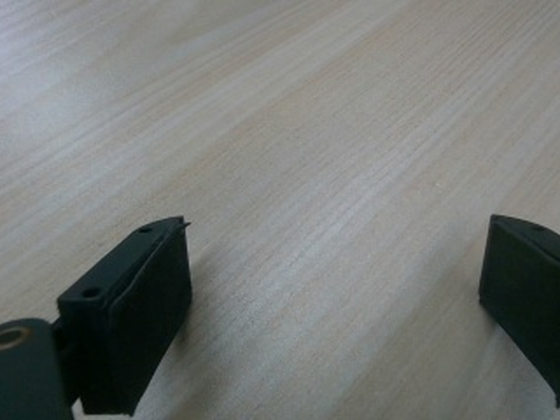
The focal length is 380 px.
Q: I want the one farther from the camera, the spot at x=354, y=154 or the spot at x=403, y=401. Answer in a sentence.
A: The farther one is the spot at x=354, y=154.
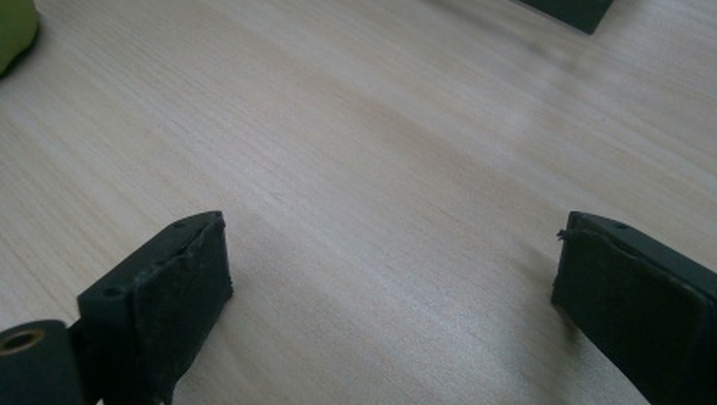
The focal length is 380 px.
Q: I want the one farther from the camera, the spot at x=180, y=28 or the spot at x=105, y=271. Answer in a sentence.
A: The farther one is the spot at x=180, y=28.
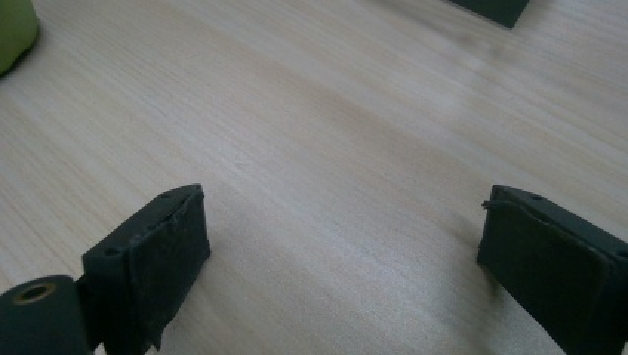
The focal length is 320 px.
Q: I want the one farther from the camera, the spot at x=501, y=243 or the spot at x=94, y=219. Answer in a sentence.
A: The farther one is the spot at x=94, y=219.
